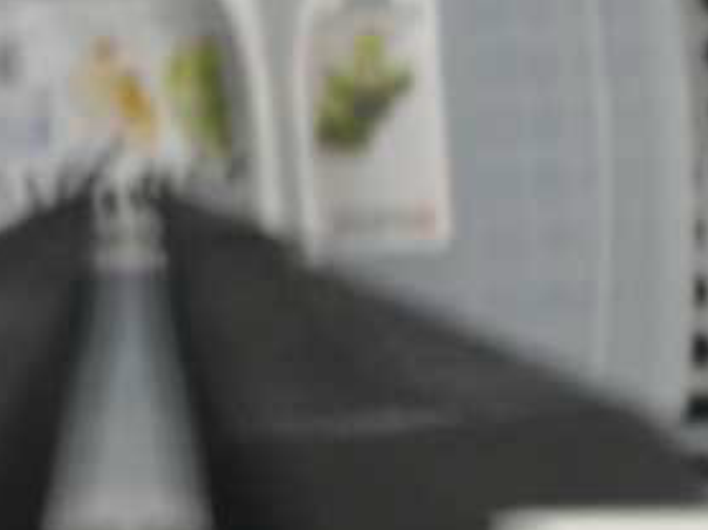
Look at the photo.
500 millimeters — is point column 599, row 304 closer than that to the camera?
Yes

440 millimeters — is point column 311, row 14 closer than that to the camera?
Yes

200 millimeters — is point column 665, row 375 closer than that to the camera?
No

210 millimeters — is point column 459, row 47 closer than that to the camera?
No

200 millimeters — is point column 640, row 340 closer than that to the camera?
No

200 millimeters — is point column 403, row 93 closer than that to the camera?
No

